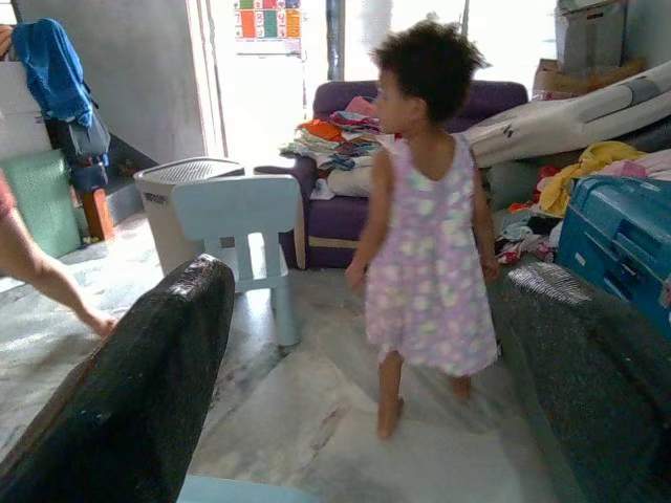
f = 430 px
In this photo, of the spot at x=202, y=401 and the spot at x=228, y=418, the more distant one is the spot at x=228, y=418.
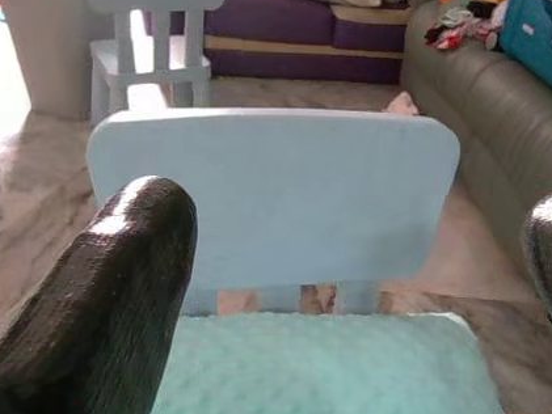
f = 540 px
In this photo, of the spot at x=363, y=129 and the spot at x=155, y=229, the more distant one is the spot at x=363, y=129.
